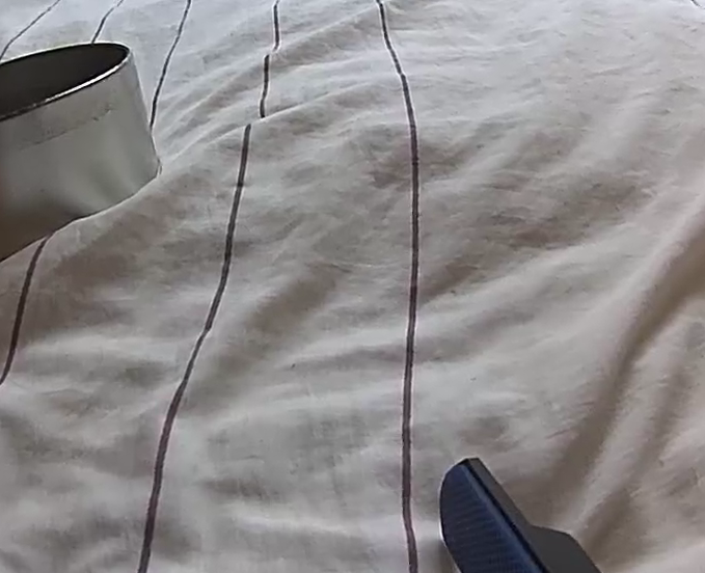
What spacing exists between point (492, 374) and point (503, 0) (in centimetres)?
23.7

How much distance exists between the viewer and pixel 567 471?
12.7 cm

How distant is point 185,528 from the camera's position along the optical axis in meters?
0.123

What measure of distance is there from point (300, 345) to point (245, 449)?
0.107 feet

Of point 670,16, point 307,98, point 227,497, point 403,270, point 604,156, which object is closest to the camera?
point 227,497

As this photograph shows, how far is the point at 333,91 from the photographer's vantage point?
8.93 inches

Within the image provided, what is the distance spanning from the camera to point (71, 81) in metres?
0.233

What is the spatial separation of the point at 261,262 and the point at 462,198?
0.062 meters

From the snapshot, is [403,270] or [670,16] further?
[670,16]

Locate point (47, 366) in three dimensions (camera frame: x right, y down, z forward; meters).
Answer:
(-0.079, 0.021, 0.152)

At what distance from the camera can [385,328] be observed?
16.2 centimetres

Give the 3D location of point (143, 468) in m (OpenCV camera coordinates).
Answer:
(-0.045, 0.041, 0.133)

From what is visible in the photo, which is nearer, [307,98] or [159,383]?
[159,383]

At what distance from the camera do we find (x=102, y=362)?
6.04 inches

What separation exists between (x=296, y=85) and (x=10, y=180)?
12.0cm

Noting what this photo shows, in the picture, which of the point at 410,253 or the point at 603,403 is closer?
the point at 603,403

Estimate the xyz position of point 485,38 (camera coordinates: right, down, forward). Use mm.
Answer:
(64, -109, 268)

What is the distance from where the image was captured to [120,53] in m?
0.218

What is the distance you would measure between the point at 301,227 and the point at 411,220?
32 mm

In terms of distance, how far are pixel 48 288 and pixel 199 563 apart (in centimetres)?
9.0

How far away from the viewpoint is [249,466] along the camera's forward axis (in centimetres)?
13.5

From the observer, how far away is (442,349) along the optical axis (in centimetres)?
15.6

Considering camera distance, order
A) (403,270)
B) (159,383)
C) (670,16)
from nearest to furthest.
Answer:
(159,383) → (403,270) → (670,16)
